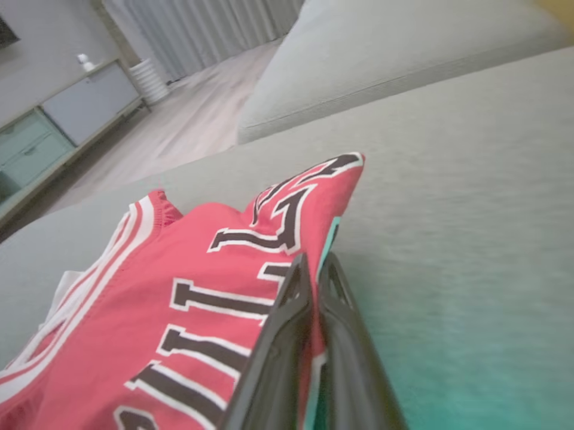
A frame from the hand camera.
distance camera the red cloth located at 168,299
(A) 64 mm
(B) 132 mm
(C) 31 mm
B
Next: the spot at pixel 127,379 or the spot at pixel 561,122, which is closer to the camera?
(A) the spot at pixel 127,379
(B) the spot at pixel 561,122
A
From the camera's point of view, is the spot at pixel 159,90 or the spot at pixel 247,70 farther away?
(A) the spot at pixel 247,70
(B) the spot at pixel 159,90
B
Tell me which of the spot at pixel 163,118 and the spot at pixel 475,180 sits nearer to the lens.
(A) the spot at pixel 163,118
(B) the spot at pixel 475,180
B
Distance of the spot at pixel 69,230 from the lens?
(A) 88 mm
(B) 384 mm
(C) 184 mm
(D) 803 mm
B
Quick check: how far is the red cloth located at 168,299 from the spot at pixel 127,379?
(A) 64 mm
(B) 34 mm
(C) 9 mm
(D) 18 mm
B
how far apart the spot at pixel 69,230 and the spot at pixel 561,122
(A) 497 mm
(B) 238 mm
A
